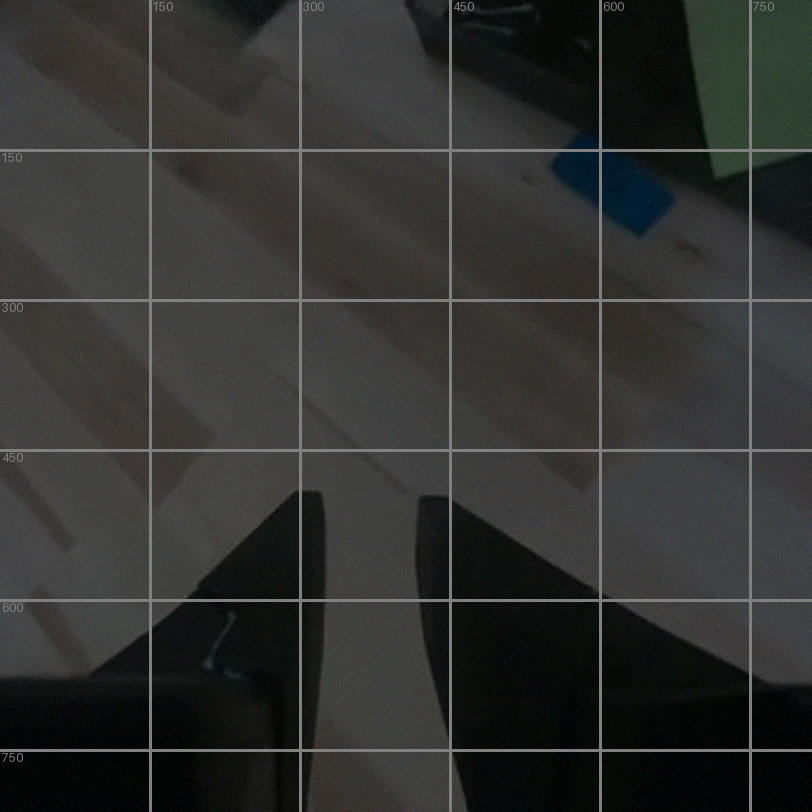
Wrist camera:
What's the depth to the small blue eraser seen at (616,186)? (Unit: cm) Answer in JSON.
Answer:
{"estimate_cm": 32.3}
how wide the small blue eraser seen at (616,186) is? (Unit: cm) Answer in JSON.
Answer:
{"estimate_cm": 2.5}
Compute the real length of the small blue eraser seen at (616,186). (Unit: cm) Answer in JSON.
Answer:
{"estimate_cm": 5.1}
